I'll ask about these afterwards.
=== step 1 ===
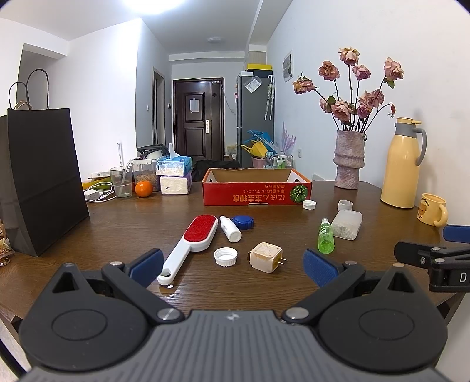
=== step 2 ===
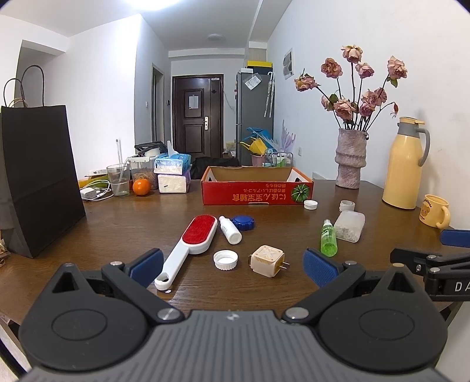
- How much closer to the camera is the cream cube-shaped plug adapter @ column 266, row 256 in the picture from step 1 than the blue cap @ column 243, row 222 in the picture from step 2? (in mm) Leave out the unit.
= 151
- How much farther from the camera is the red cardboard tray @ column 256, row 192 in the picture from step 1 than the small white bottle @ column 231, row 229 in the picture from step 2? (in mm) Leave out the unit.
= 202
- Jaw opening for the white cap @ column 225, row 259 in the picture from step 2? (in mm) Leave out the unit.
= 41
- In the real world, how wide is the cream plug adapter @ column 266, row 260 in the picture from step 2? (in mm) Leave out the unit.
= 58
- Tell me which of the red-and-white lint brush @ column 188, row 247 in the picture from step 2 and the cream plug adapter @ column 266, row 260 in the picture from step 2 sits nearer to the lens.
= cream plug adapter
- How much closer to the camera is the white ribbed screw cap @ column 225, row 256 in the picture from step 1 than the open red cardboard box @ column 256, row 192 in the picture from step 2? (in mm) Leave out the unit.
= 252
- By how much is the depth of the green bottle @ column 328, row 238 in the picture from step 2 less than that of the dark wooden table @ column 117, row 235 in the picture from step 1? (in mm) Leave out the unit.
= 70
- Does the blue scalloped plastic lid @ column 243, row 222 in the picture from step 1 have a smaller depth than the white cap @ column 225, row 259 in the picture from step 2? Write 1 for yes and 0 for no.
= 0
